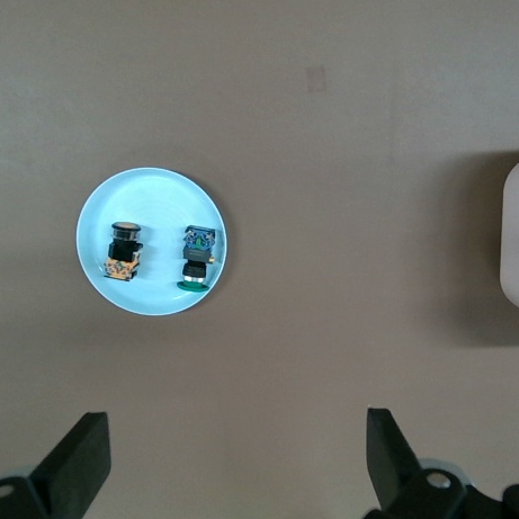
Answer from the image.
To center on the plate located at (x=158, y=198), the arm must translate left.
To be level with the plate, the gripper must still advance 38.6 cm.
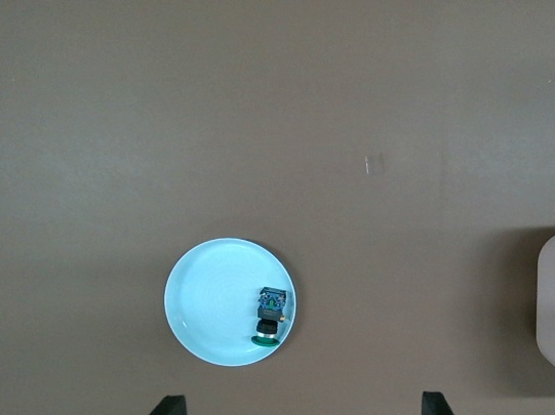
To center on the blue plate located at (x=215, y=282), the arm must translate left.
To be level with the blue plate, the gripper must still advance 40.4 cm.
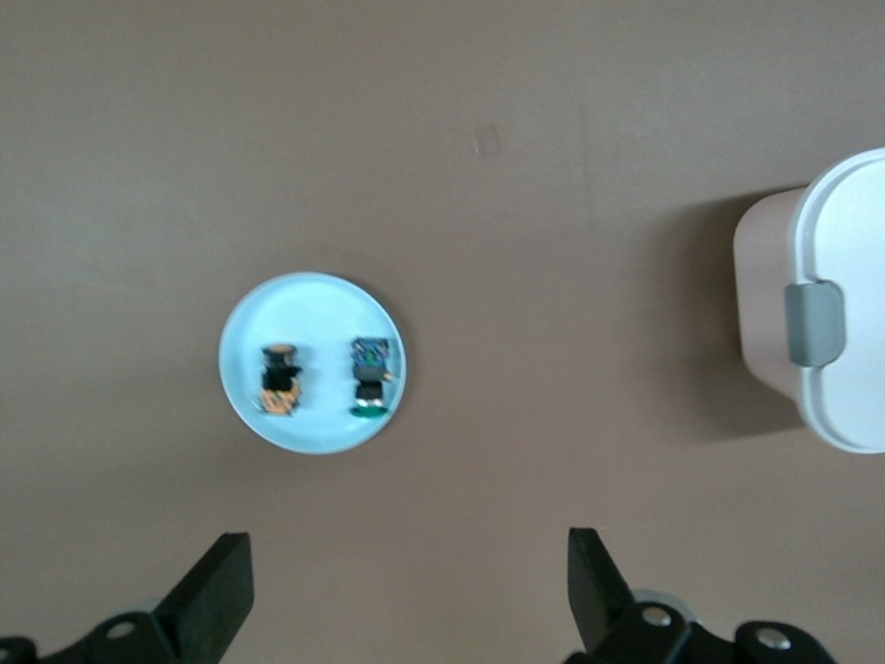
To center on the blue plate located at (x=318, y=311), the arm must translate left.
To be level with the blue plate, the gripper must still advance 38.3 cm.
